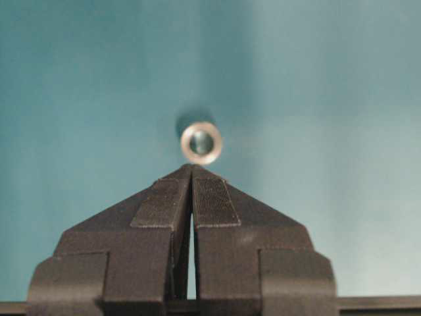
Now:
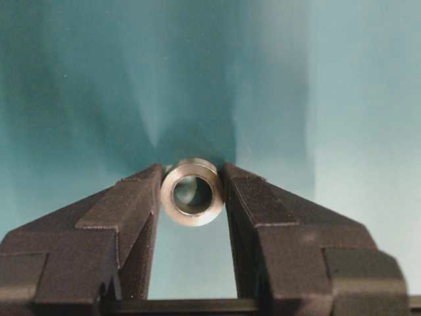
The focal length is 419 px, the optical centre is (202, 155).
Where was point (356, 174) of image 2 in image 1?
[305, 132]
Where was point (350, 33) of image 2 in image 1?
[296, 44]
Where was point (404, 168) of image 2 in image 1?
[335, 127]
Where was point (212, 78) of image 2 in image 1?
[213, 72]
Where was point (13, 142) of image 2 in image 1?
[90, 114]
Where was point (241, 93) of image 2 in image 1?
[231, 81]
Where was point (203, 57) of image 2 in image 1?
[207, 60]
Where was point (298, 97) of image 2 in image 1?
[266, 83]
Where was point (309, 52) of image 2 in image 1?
[271, 56]
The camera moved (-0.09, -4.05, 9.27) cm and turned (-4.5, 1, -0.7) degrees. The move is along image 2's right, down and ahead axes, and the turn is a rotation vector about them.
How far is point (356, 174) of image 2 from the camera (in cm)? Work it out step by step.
Same point in image 1: (305, 132)
Lens distortion: small
Corrected for the turn = (305, 132) rotated by (4.5, -1, 0.7) degrees = (298, 100)
Shift in y = 100 - 174 = -74 px
Pixels from centre = 100 - 155 = -55 px
Depth = (focal length * move down - pixels from centre * move ahead) / shift = (419 * (-4.05) - (-55) * 9.27) / (-74) = (-1696.95 - (-509.85)) / (-74) = -1187.1 / (-74) = 16.0 cm
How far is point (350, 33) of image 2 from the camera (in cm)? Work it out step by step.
Same point in image 1: (296, 44)
Lens distortion: small
Corrected for the turn = (296, 44) rotated by (4.5, -1, 0.7) degrees = (292, 10)
Shift in x = 292 - 350 = -58 px
Pixels from centre = 292 - 202 = 90 px
Depth = (focal length * move right - pixels from centre * move ahead) / shift = (419 * (-0.09) - 90 * 9.27) / (-58) = (-37.71 - 834.3) / (-58) = -872.01 / (-58) = 15.0 cm
